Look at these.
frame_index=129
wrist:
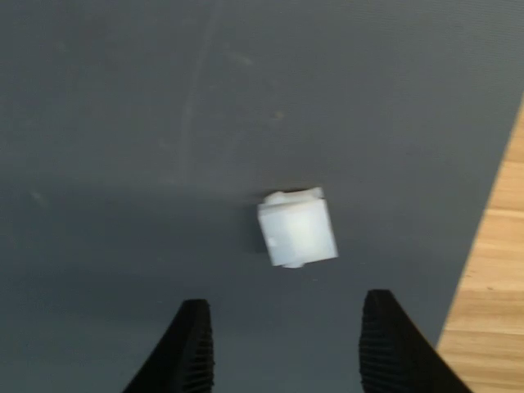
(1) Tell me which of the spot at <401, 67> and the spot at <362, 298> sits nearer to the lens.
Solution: The spot at <401, 67>.
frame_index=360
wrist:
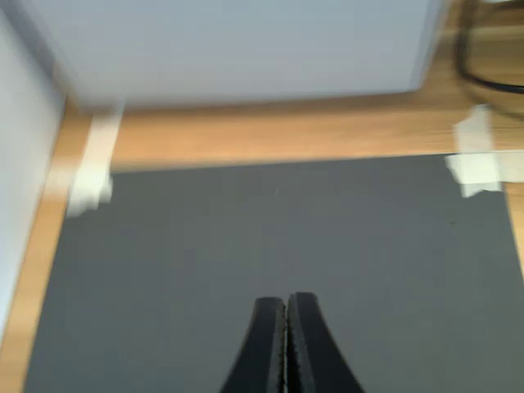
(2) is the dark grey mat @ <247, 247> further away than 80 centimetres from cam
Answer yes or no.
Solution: No.
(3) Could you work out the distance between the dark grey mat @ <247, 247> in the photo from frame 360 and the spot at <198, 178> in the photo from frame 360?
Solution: 8 centimetres.
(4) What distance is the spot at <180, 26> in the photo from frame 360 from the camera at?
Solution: 43 centimetres.
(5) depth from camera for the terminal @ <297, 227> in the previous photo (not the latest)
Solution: 18 centimetres.
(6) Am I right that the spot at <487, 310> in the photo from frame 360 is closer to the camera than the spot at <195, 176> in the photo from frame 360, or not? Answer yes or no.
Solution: Yes.
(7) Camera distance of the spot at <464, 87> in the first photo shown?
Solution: 17 centimetres.
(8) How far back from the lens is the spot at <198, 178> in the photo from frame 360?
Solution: 46 centimetres.
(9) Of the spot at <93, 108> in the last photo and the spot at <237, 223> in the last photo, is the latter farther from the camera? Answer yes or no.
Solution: No.
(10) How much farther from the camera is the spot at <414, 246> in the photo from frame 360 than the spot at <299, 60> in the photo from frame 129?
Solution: 24 centimetres.
